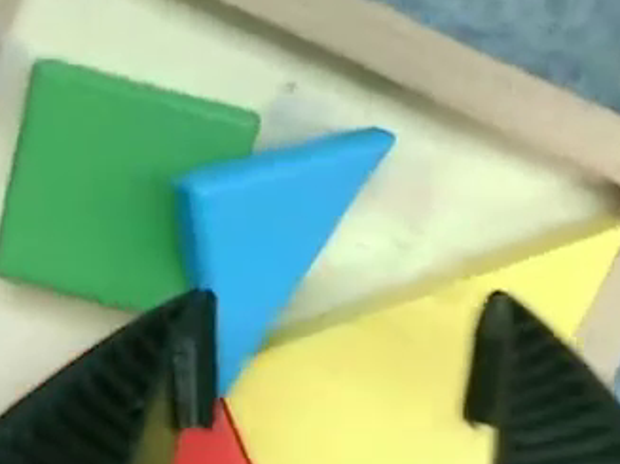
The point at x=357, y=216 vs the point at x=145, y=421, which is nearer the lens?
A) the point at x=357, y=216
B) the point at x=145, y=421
B) the point at x=145, y=421
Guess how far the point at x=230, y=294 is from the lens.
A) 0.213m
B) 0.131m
B) 0.131m
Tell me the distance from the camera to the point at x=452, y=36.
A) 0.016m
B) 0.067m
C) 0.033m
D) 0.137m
D) 0.137m
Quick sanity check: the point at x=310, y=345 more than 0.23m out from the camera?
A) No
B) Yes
A) No
